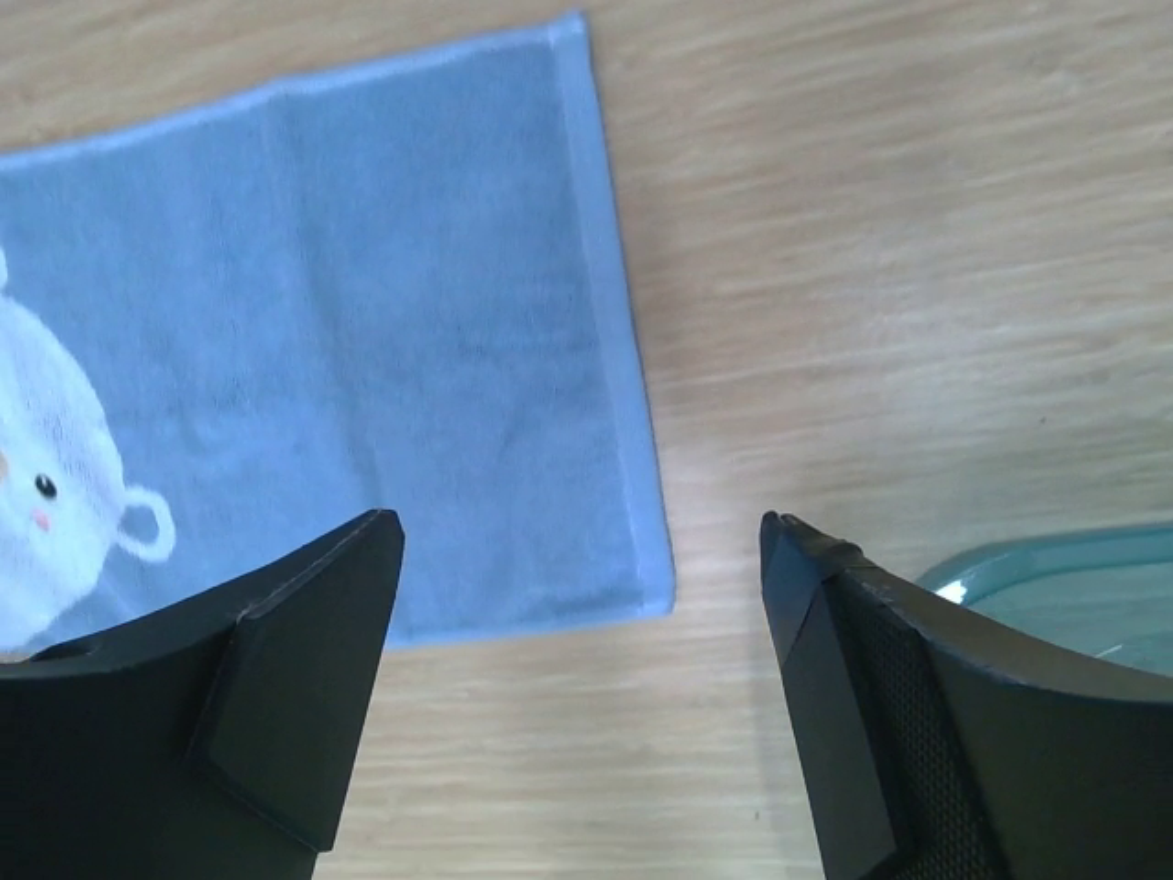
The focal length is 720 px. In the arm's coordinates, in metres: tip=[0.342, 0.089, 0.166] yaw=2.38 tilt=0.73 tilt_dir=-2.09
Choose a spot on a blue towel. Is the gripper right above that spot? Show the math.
Blue towel: pixel (306, 301)
Where the gripper would land: (658, 421)
Gap right in the image ≈ -0.154 m
Gap up in the image ≈ 0.048 m
Image right, in the arm's axes = (cos(yaw), sin(yaw)) = (cos(2.38), sin(2.38)) = (-0.724, 0.690)
Image up, in the arm's axes = (-sin(yaw), cos(yaw)) = (-0.690, -0.724)
Move = gap right · image right + gap up · image up = -0.154 · (-0.724, 0.690) + 0.048 · (-0.690, -0.724) = (0.078, -0.141) m
Goal = tip + move = (0.342, 0.089) + (0.078, -0.141) = (0.420, -0.052) m
Distance to move = √(0.078² + (-0.141)²) = 0.161 m
Lined up (within 0.02 m)? 0.161 ≥ 0.02, so no
